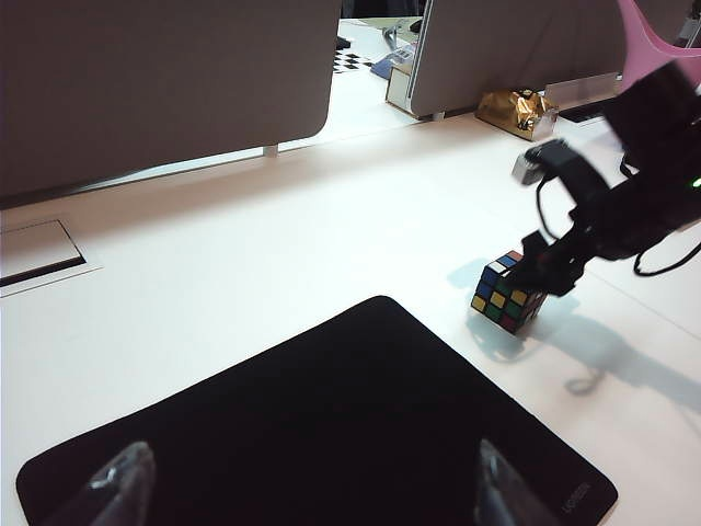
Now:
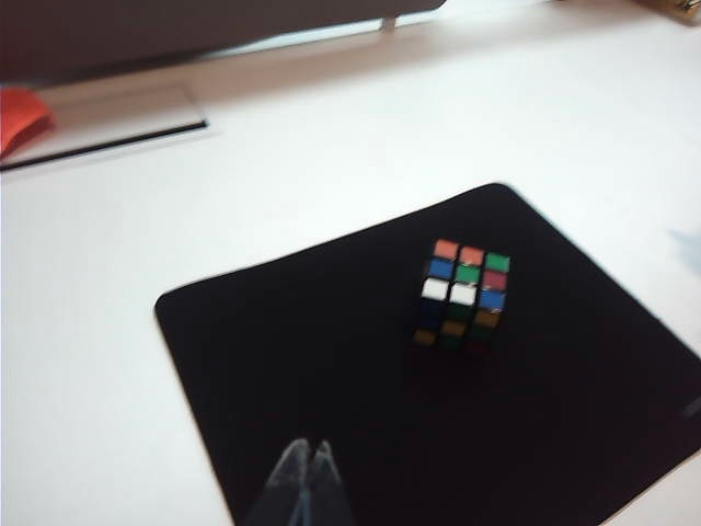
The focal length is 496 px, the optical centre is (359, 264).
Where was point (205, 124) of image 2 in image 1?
[83, 260]
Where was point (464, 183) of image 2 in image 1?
[350, 298]
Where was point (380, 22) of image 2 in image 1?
[263, 149]
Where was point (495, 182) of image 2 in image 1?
[380, 295]
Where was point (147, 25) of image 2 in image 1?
[20, 165]
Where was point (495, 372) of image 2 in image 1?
[390, 494]
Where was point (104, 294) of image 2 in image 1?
out of view
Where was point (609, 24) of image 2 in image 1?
[465, 142]
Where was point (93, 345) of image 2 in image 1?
out of view
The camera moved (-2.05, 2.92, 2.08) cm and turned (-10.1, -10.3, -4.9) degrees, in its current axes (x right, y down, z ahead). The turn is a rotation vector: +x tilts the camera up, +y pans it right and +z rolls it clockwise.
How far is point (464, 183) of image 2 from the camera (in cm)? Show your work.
In image 1: (350, 298)
Lens distortion: small
Corrected for the turn = (350, 298) rotated by (10.1, 10.3, 4.9) degrees = (441, 213)
Disparity in y = 213 − 183 = 30 px
Pixels from centre = 213 − 264 = -51 px
Depth = (focal length × move down − pixels from centre × move ahead) / disparity = (496 × 2.92 − (-51) × 2.08) / 30 = (1448.32 − (-106.08)) / 30 = 1554.4 / 30 = 51.8 cm
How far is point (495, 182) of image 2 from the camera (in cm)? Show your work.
In image 1: (380, 295)
Lens distortion: small
Corrected for the turn = (380, 295) rotated by (10.1, 10.3, 4.9) degrees = (472, 212)
Disparity in y = 212 − 182 = 30 px
Pixels from centre = 212 − 264 = -52 px
Depth = (focal length × move down − pixels from centre × move ahead) / disparity = (496 × 2.92 − (-52) × 2.08) / 30 = (1448.32 − (-108.16)) / 30 = 1556.48 / 30 = 51.9 cm
